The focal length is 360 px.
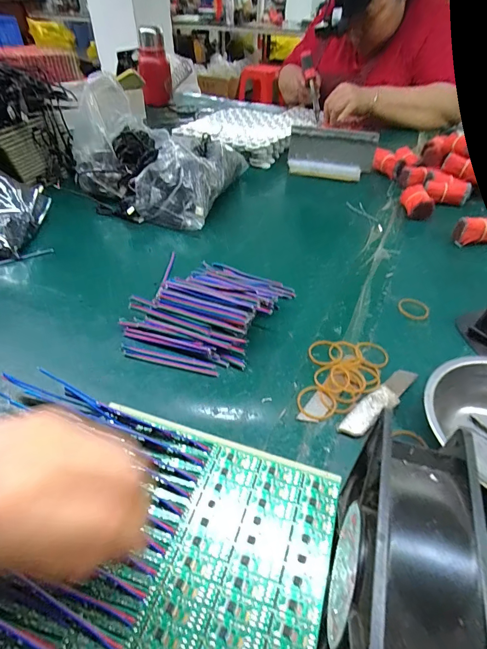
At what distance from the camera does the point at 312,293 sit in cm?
43.3

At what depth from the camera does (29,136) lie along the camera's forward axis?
0.582 metres

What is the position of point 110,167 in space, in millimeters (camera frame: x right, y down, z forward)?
(-215, -253, 576)

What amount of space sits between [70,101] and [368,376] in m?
0.699

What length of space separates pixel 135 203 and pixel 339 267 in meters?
0.314

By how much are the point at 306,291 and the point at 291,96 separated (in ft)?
3.733

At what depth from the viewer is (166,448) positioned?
27.7cm

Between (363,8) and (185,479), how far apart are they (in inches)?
45.24

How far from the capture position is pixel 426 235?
541 mm

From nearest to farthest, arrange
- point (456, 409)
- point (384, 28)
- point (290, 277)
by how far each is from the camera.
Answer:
point (456, 409), point (290, 277), point (384, 28)

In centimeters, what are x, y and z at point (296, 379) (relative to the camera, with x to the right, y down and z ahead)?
(5.0, 5.1, 33.5)

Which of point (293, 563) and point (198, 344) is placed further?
point (198, 344)

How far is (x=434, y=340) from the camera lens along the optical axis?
37.5cm

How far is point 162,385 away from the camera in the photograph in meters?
0.331

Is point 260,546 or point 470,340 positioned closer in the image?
point 260,546

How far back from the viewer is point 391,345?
0.370 meters

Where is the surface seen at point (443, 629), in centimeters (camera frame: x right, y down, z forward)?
(6.6, 10.0, 11.7)

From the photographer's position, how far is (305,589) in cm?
20.9

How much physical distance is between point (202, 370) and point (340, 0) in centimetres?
107.9

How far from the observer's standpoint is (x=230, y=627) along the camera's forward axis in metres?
0.197

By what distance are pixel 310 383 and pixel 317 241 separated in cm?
25.6

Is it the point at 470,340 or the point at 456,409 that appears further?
the point at 470,340

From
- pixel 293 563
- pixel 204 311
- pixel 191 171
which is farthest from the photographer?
pixel 191 171
